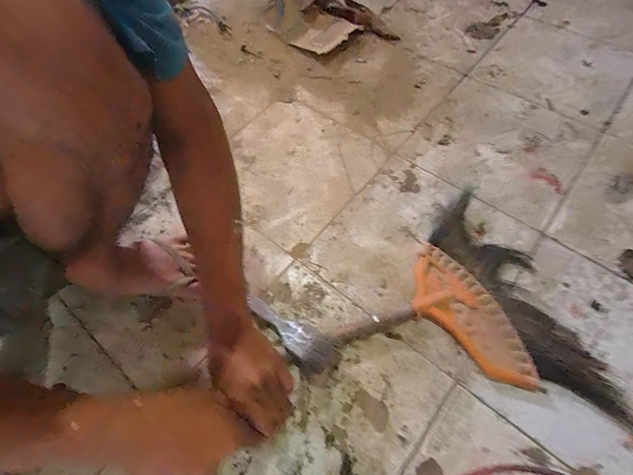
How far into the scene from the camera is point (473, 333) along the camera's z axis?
1.585 ft

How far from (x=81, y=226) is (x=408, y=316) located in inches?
16.90

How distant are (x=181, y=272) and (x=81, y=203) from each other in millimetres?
269

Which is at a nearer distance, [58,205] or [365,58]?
[58,205]

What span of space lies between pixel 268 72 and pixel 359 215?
1.580 feet

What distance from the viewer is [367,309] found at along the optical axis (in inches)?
20.59

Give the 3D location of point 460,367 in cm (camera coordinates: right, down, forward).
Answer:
(20.5, 18.5, 47.4)

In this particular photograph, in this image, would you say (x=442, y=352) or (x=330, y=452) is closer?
(x=330, y=452)

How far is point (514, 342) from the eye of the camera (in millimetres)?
476

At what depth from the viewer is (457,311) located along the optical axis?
50.1 cm

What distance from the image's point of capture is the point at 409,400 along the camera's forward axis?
0.460 m

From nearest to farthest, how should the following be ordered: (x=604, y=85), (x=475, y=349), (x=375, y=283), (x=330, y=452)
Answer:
(x=330, y=452), (x=475, y=349), (x=375, y=283), (x=604, y=85)

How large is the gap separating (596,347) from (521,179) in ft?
1.003

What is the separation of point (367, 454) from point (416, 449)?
0.063 meters

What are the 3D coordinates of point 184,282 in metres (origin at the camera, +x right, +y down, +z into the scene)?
(-0.208, 0.070, 0.522)

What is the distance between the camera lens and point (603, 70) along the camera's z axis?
755mm

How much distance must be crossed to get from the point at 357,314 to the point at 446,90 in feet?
1.844

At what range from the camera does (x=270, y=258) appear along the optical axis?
0.574 metres

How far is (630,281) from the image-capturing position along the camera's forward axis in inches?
20.63

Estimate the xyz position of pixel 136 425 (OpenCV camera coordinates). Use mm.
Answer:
(-166, 174, 308)

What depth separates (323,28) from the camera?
881 mm

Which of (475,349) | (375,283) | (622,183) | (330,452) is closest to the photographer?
(330,452)

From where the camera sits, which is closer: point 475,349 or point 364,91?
point 475,349
